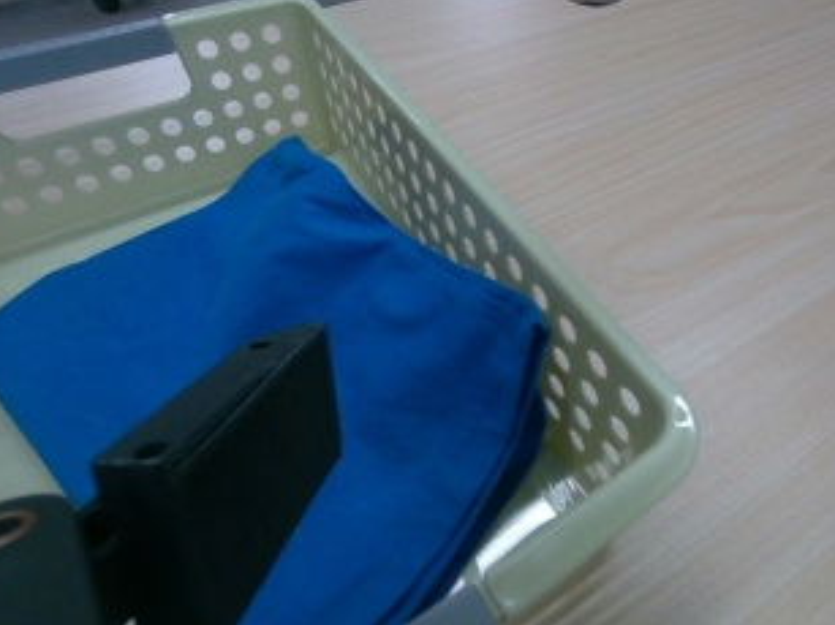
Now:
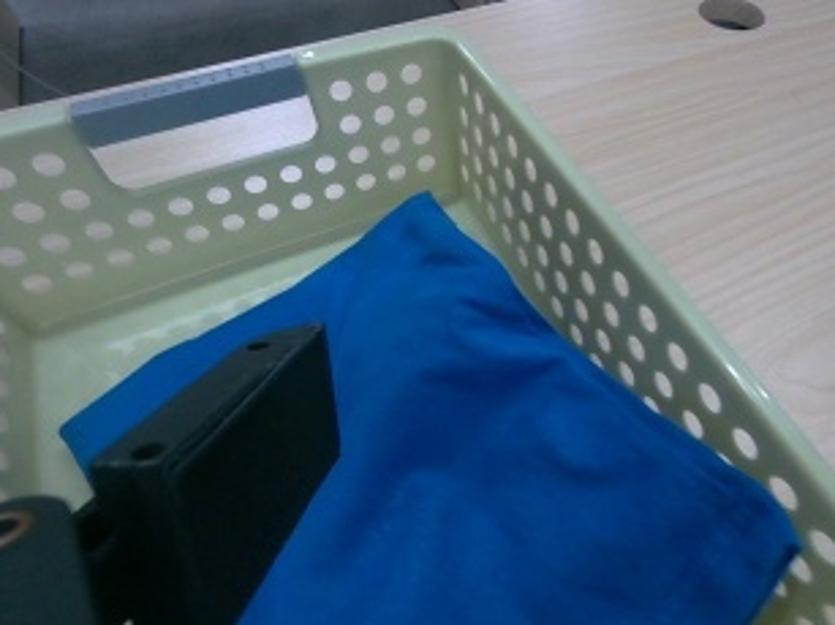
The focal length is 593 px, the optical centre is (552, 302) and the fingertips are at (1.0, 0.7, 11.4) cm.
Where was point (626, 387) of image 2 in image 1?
[447, 258]
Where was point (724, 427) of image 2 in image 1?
[503, 262]
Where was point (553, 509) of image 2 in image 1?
[382, 354]
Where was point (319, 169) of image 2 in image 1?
[198, 123]
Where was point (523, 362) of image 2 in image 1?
[359, 245]
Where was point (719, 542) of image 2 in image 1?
[499, 347]
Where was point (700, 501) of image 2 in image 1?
[485, 319]
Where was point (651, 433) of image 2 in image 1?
[455, 281]
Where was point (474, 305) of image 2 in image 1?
[316, 201]
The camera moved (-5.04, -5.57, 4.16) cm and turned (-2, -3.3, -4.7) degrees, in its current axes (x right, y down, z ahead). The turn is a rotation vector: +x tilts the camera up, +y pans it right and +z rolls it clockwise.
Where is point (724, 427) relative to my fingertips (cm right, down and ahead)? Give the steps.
In image 1: (503, 262)
Lens distortion: small
Without the rotation = (503, 262) rotated by (2, 3.3, 4.7) degrees = (541, 239)
Shift in y = 239 − 427 = -188 px
Pixels from centre = 239 − 302 = -63 px
Depth = (focal length × move down − pixels from centre × move ahead) ÷ shift = (593 × (-5.57) − (-63) × 4.16) ÷ (-188) = (-3303.01 − (-262.08)) ÷ (-188) = -3040.93 ÷ (-188) = 16.2 cm
Right of the camera = (x − centre x) × depth ÷ focal length = (724 − 552) × 16.2 ÷ 593 = 4.7 cm
Down from the camera = (y − centre y) × depth ÷ focal length = (427 − 302) × 16.2 ÷ 593 = 3.4 cm
Offset = (right, down, depth) − fingertips = (4.7, 3.4, 16.2) − (1.0, 0.7, 11.4) = (3.7, 2.7, 4.8) cm
Would the fingertips close on that exact spot? no
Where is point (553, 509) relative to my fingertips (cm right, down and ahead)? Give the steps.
In image 1: (382, 354)
Lens distortion: small
Without the rotation = (382, 354) rotated by (2, 3.3, 4.7) degrees = (416, 320)
Shift in y = 320 − 509 = -189 px
Pixels from centre = 320 − 302 = 18 px
Depth = (focal length × move down − pixels from centre × move ahead) ÷ shift = (593 × (-5.57) − 18 × 4.16) ÷ (-189) = (-3303.01 − 74.88) ÷ (-189) = -3377.89 ÷ (-189) = 17.9 cm
Right of the camera = (x − centre x) × depth ÷ focal length = (553 − 552) × 17.9 ÷ 593 = 0.0 cm
Down from the camera = (y − centre y) × depth ÷ focal length = (509 − 302) × 17.9 ÷ 593 = 6.2 cm
Offset = (right, down, depth) − fingertips = (0.0, 6.2, 17.9) − (1.0, 0.7, 11.4) = (-1.0, 5.5, 6.5) cm
Would the fingertips close on that exact spot? no
